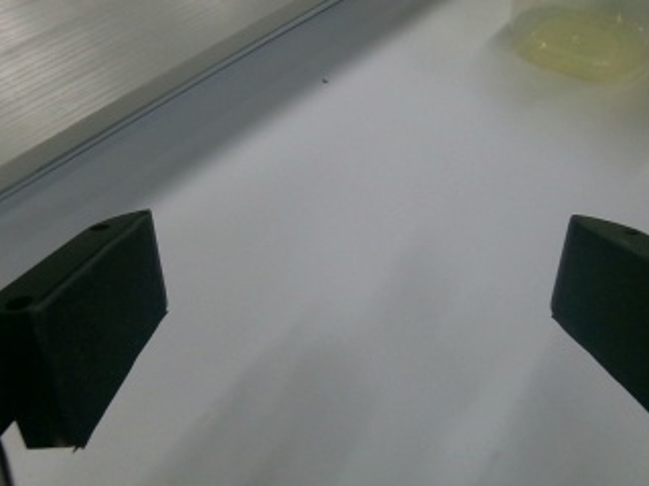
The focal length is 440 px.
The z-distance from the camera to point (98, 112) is seven inches.
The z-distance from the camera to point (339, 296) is six inches.
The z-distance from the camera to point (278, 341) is six inches.
